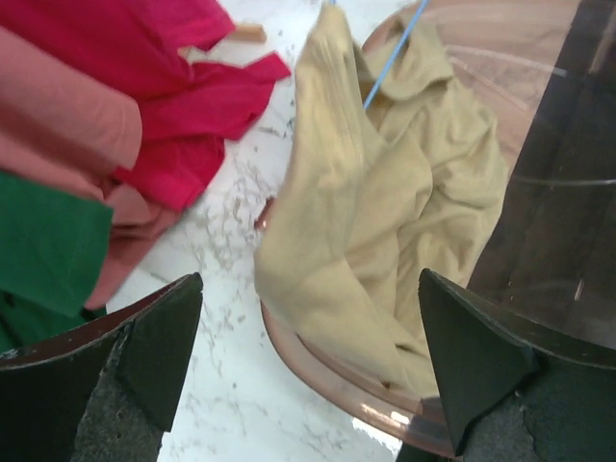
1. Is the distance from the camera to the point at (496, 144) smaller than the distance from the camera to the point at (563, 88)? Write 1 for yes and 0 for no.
1
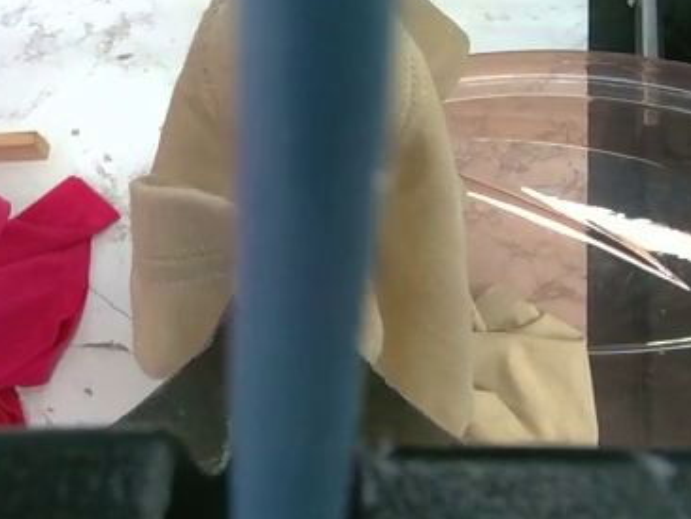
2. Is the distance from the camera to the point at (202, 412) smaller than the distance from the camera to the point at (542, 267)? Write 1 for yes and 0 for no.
1
